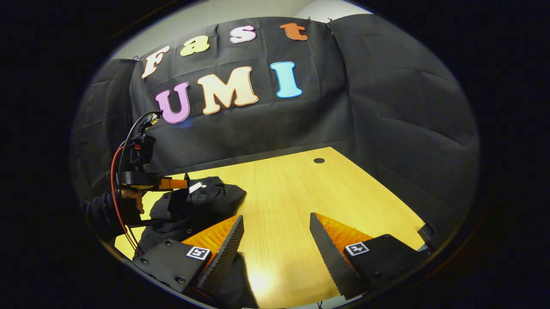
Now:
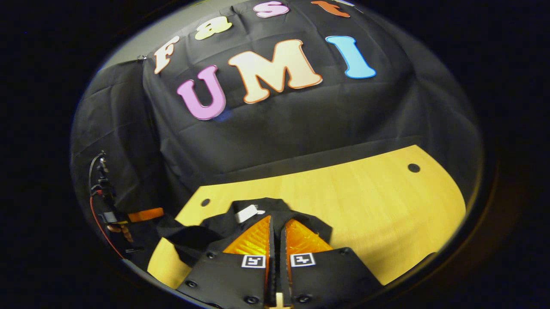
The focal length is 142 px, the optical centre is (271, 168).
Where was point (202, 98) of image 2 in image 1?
[173, 106]
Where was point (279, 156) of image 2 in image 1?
[223, 155]
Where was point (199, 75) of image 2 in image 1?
[175, 88]
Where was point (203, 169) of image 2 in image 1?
[166, 163]
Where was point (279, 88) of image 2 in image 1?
[227, 105]
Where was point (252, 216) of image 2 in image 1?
[197, 188]
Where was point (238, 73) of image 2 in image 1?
[202, 91]
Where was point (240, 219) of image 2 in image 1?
[190, 191]
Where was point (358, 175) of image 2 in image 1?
[273, 164]
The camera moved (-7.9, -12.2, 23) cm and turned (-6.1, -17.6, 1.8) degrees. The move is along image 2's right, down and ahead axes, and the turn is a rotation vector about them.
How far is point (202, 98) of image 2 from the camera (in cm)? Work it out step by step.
In image 1: (173, 106)
Lens distortion: too large to triangulate
Depth ~ 58.1 cm
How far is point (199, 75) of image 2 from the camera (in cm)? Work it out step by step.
In image 1: (175, 88)
Lens distortion: too large to triangulate
Depth ~ 50.0 cm
